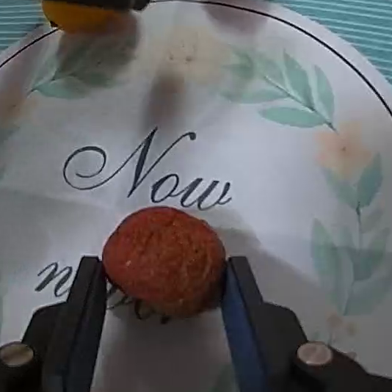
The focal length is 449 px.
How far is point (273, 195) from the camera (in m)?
0.136
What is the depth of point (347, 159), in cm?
13.6
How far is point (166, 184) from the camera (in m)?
0.145
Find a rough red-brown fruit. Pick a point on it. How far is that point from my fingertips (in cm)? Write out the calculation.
Where the fingertips would meet: pixel (166, 275), depth: about 12.9 cm
Rough red-brown fruit: pixel (164, 271), depth: about 11.1 cm
Ahead = object depth - fingertip depth = 11.1 - 12.9 = -1.8 cm
Right of the fingertips: about -0.1 cm
Down from the fingertips: about -0.6 cm
Distance = sqrt(ahead^2 + right^2 + down^2) = sqrt((-1.8)^2 + (-0.1)^2 + (-0.6)^2) = 1.9 cm
